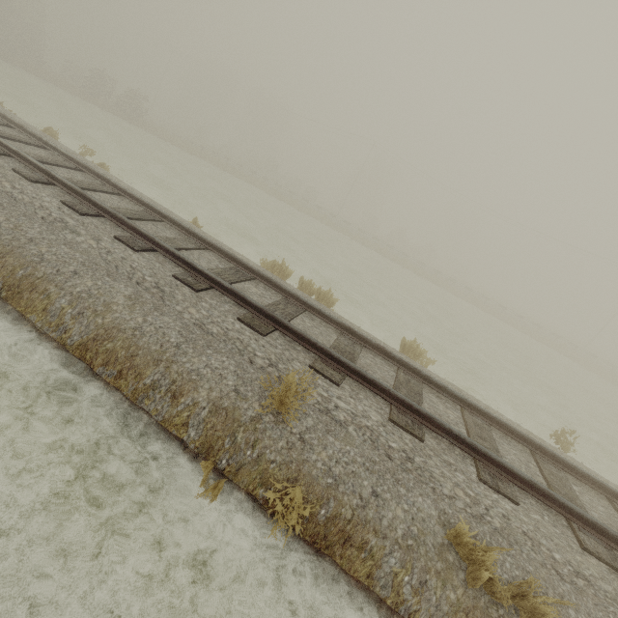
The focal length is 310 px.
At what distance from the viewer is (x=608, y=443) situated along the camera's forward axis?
1289cm

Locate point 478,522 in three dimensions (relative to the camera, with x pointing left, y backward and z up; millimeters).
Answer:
(-2066, -3768, -2608)

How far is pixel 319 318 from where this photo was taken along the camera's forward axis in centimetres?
666

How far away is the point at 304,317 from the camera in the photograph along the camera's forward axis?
21.3 feet

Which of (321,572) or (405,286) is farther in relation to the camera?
(405,286)

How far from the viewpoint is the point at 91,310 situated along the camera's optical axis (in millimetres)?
4102

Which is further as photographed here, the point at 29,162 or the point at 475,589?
the point at 29,162

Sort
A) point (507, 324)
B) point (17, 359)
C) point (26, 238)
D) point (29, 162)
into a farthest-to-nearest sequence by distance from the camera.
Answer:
point (507, 324), point (29, 162), point (26, 238), point (17, 359)

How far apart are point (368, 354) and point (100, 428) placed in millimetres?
4555

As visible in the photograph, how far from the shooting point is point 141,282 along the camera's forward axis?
195 inches

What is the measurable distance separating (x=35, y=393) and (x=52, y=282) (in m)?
1.50

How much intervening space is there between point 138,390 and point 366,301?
12736mm

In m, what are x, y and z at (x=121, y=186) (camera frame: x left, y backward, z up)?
(4.73, -7.79, 3.08)

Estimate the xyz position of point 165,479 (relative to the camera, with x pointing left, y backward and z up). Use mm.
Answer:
(1577, -3398, -1874)

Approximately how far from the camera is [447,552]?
10.7 feet

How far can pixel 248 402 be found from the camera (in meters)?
3.82

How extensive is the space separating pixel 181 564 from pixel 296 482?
4.33ft

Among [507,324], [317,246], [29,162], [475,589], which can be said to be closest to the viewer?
[475,589]

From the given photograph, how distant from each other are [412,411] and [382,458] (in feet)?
3.75

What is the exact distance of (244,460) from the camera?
11.3ft

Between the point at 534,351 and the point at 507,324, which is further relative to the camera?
the point at 507,324

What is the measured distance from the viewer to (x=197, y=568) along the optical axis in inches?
119
